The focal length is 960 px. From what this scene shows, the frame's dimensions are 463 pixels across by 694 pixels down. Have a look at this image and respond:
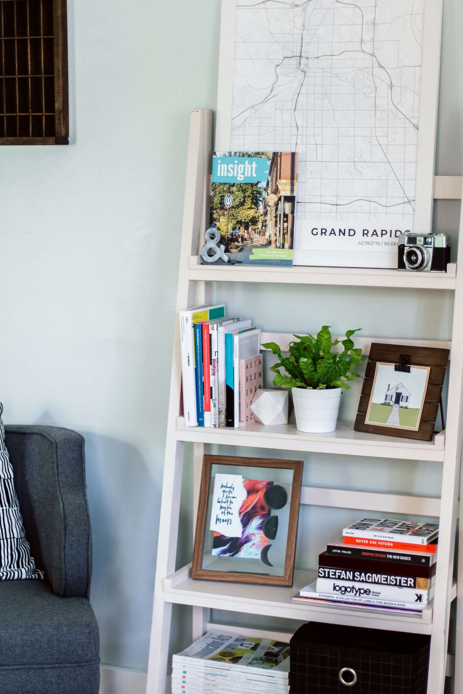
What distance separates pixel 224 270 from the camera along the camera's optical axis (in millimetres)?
2213

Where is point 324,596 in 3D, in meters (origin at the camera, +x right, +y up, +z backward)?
(0.20, -0.55, -2.10)

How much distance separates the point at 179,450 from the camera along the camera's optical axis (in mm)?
2283

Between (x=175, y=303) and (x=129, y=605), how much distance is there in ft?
2.70

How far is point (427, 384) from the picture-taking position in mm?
2154

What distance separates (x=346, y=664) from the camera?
2.03m

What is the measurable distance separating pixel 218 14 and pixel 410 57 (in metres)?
0.50

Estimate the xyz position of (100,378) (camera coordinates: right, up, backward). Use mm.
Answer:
(-350, -85, -2569)

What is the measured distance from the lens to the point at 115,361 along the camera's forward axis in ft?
8.37

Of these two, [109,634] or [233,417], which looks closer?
[233,417]

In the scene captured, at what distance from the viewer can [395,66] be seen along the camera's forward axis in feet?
7.26

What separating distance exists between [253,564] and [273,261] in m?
0.71

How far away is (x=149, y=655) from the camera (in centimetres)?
238

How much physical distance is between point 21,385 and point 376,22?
1317mm

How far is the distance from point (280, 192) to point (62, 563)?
99cm

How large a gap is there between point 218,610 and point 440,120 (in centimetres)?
134

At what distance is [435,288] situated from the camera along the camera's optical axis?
2137 mm

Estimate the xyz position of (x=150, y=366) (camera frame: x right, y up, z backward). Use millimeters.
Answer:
(-212, -52, -2521)

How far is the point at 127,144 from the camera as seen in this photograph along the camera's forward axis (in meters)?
2.49

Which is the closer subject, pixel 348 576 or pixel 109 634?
pixel 348 576
